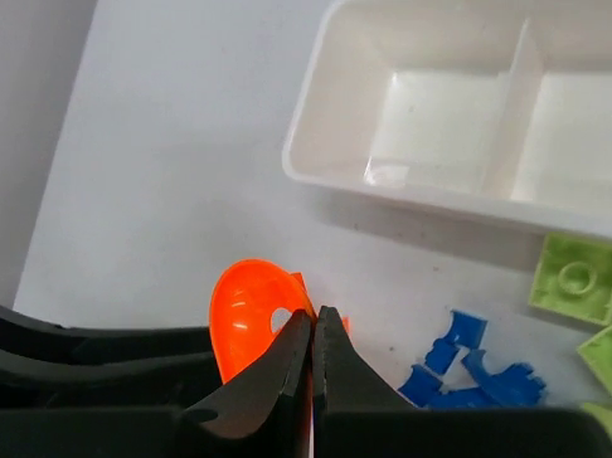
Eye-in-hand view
Where in the image do you see the curved orange-red lego shell, and how far from the camera (in mm)? Not visible? Then just say "not visible".
Answer: <246, 315>, 155 millimeters
What's the camera's distance to the surface at <511, 185>?
Answer: about 234 millimeters
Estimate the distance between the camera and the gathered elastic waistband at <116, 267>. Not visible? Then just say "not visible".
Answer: not visible
Is the surface at <467, 179> at less than 500 millimeters from the camera? Return a boolean.
Answer: true
Distance of the white three-compartment tray at <509, 208> from the lens? Not visible? Then just say "not visible".
Answer: about 176 millimeters
